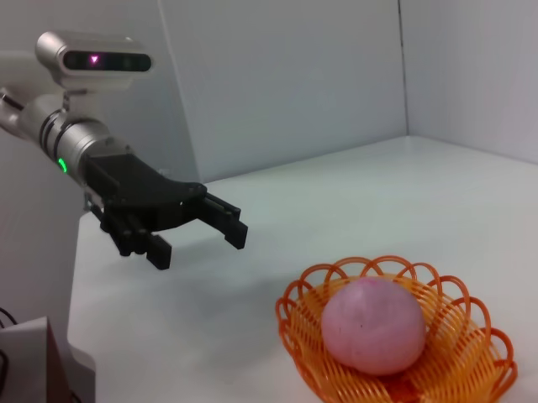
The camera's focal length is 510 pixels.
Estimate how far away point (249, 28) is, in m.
0.80
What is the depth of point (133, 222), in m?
0.37
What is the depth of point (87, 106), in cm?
45.8
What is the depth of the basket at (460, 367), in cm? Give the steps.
Real size ≈ 12.7 cm
Edge pixels: (279, 329), (497, 329)
Size in the image = 497 - 279 = 218 px
Depth = focal length × real size / size in the image = 510 × 12.7 / 218 = 29.7 cm
